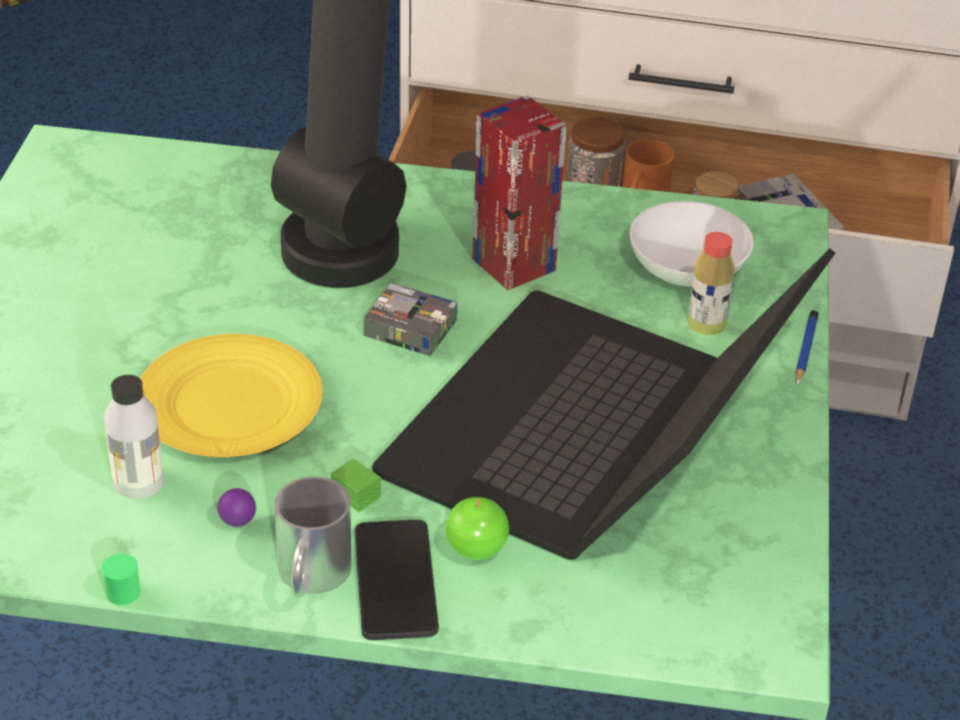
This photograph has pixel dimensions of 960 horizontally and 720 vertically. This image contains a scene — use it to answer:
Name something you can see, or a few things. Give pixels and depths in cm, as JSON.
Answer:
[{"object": "plate", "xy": [231, 394], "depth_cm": 193.9}, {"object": "bottle", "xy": [133, 440], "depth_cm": 177.3}]

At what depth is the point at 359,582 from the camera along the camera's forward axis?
1736 millimetres

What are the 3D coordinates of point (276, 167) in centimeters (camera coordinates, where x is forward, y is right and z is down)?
(205.8, -22.7, -21.4)

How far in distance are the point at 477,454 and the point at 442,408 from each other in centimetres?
7.8

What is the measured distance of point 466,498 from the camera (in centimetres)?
182.0

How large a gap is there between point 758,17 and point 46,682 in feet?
4.449

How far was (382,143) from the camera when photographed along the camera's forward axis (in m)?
3.590

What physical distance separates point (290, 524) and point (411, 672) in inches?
37.21

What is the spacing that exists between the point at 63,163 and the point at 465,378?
635mm

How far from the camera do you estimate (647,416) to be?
1919 mm

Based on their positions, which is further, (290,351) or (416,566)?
(290,351)

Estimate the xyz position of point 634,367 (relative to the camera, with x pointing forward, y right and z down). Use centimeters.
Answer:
(197.8, 16.5, 0.8)

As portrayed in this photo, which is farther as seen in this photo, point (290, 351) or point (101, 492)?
point (290, 351)

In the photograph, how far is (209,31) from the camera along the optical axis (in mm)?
3893

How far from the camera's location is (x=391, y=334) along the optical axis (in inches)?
78.95

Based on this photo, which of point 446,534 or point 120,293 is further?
point 120,293

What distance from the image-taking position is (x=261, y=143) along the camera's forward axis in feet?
11.736

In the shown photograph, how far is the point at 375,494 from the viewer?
1.824 meters
